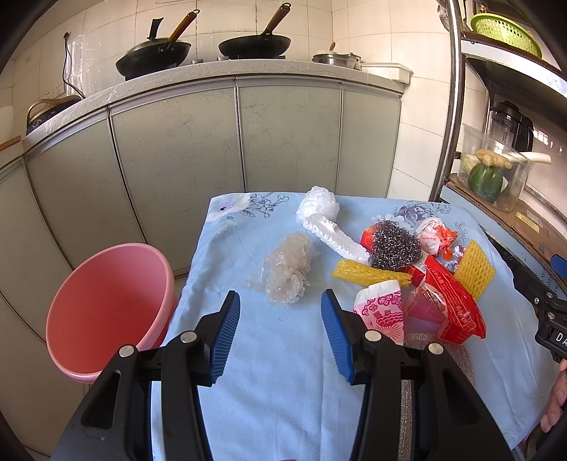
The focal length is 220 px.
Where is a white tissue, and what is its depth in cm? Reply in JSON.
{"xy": [318, 225], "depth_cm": 27.8}
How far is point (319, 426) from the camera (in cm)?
12.2
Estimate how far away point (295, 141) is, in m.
0.716
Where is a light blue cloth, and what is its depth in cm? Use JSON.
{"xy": [280, 400], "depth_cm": 14.1}
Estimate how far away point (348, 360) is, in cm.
7.0
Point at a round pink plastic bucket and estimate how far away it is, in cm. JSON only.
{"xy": [117, 300], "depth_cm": 29.2}
